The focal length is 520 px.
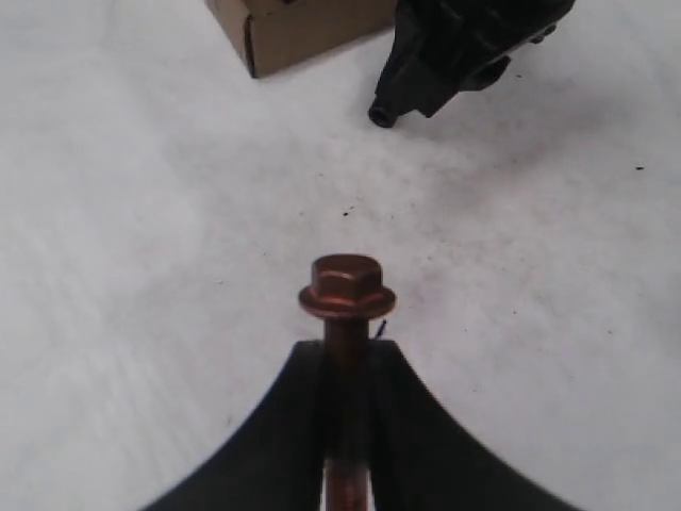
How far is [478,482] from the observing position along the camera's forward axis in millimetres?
66

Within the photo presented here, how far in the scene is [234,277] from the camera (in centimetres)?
28.1

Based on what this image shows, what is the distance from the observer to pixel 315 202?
11.83 inches

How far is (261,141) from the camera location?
31.1 centimetres

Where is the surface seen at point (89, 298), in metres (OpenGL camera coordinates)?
(-0.128, -0.034, -0.270)

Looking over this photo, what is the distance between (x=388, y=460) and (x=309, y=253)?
0.211 metres

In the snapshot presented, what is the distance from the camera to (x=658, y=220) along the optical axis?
320 mm

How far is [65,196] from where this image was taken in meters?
0.288

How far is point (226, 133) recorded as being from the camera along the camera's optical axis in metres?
0.311

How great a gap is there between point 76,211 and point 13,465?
126 mm

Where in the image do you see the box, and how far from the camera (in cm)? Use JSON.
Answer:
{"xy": [299, 26], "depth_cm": 30.3}

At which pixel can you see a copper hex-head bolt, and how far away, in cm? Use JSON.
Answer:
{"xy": [348, 291], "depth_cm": 10.1}

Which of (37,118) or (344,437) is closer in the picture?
(344,437)

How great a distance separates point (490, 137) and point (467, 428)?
17.2 centimetres

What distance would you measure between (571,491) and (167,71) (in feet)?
1.049

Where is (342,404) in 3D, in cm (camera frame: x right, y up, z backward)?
(0.0, -3.4, -10.3)

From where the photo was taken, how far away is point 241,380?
0.862 feet

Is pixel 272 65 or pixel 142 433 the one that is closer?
pixel 142 433

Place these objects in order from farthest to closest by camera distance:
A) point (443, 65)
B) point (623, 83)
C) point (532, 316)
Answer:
point (623, 83) > point (532, 316) > point (443, 65)
